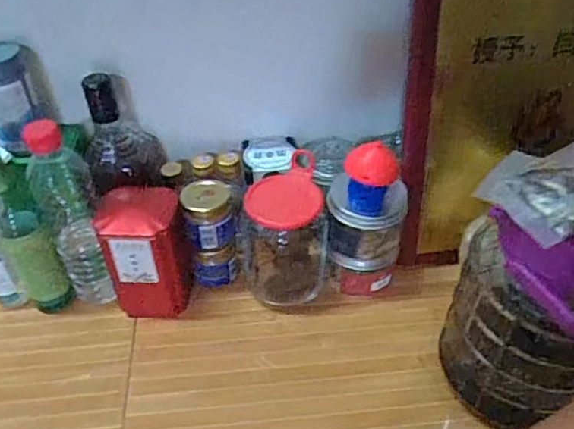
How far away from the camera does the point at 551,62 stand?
0.581 meters

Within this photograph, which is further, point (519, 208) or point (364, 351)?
point (364, 351)

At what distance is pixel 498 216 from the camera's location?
0.422 metres

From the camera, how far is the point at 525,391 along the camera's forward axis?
18.89 inches

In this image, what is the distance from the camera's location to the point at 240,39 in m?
0.666

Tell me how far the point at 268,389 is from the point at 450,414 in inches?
7.33

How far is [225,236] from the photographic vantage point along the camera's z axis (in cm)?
62.2

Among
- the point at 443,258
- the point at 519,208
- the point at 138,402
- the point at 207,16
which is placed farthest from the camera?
the point at 443,258

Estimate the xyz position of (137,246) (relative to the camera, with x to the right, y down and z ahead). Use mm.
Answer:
(-153, 33, 565)

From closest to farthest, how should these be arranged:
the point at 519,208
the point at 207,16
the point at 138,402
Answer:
1. the point at 519,208
2. the point at 138,402
3. the point at 207,16

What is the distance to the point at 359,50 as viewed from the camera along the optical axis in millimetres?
652

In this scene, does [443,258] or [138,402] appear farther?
[443,258]

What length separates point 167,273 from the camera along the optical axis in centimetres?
61.1

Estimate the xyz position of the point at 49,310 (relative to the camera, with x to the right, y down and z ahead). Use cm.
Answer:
(-28.1, 11.4, 65.3)

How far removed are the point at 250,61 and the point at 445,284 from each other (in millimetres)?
368

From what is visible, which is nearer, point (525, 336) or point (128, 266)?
point (525, 336)

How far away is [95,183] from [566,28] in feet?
1.674

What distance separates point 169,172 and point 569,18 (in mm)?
452

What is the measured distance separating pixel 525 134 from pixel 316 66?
0.261 meters

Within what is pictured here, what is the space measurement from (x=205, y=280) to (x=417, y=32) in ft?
1.230

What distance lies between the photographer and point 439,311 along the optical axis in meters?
0.641

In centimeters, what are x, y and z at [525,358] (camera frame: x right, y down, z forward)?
(19.8, 11.9, 45.7)

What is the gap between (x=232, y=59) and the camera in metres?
0.700
